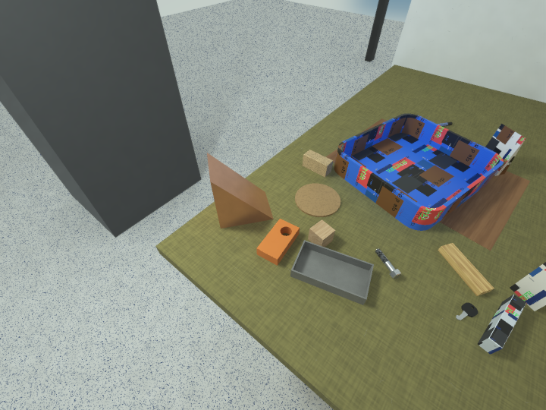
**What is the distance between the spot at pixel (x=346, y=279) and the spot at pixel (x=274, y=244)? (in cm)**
12.9 centimeters

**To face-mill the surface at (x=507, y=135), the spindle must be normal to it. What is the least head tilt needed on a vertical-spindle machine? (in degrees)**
90 degrees

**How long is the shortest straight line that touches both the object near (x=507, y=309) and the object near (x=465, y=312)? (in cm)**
1.8 centimeters

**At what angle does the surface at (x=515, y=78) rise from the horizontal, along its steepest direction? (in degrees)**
90 degrees

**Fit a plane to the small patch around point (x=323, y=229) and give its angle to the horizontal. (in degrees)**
0 degrees

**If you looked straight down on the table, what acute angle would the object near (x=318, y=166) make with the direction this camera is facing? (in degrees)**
50 degrees

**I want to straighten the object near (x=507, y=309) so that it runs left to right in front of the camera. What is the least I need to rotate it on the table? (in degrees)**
41 degrees

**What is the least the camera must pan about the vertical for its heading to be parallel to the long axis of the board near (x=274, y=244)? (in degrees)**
31 degrees

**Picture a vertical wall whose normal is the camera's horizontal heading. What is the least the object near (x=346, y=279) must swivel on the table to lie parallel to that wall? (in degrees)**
24 degrees

